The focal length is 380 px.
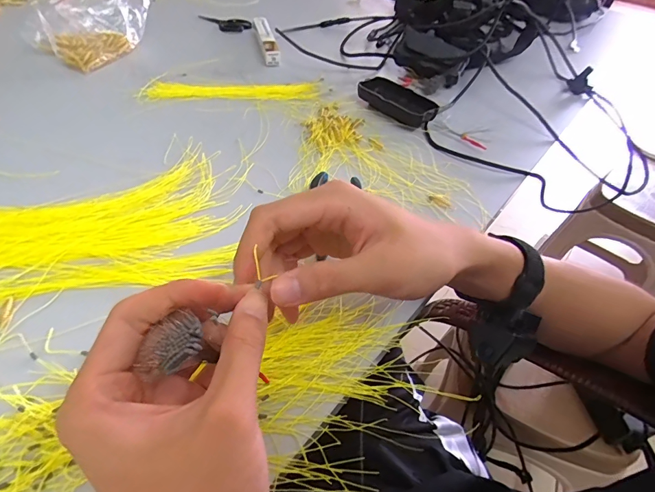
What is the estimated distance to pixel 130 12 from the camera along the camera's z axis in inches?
23.55

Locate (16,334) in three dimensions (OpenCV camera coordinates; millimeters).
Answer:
(-208, 59, 250)

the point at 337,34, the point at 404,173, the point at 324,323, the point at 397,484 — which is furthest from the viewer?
the point at 337,34

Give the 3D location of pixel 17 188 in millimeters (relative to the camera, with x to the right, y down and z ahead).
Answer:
(-294, -54, 356)

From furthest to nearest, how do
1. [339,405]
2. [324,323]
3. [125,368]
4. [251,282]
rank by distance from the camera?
[324,323], [339,405], [251,282], [125,368]

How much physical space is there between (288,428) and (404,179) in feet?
0.93

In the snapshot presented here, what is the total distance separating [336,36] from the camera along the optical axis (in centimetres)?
72.4

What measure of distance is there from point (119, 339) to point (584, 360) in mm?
398

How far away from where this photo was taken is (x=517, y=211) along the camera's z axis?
4.183 ft

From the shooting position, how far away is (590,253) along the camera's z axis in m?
1.33

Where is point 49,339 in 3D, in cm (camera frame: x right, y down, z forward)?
(-18.8, 6.3, 25.3)

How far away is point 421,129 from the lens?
19.46 inches

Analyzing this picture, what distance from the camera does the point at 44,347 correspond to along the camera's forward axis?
0.813 feet

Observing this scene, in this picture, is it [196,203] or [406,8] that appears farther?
[406,8]

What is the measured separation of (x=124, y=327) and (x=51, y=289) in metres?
0.15

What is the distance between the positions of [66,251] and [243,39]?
52.4 centimetres

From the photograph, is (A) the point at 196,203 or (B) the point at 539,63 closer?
(A) the point at 196,203

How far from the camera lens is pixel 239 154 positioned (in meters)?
0.43

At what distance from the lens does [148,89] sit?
0.50 meters

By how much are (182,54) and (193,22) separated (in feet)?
0.48

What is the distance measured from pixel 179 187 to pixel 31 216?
124 millimetres

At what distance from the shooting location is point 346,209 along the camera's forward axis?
0.717 feet

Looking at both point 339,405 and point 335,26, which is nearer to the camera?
point 339,405
